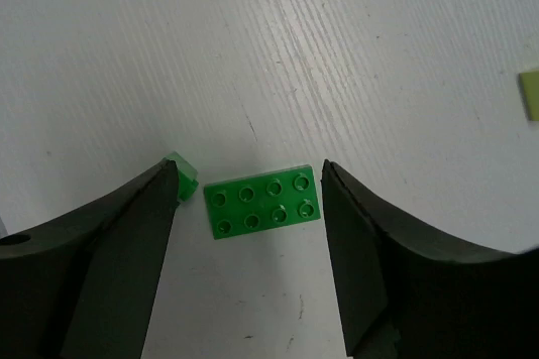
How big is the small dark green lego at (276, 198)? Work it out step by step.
Actual span ≈ 6.3 cm
Edges: (208, 213), (315, 191)
Apparent span = sqrt((315 - 208)^2 + (213 - 191)^2) = 109 px
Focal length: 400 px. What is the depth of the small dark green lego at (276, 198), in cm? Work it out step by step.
Depth = focal length * actual span / apparent span = 400 * 6.3 / 109 = 23.1 cm
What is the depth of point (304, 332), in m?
0.241
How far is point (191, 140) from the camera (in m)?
0.233
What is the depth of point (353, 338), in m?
0.099
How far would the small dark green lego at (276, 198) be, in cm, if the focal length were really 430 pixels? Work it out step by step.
Depth = focal length * actual span / apparent span = 430 * 6.3 / 109 = 24.9 cm
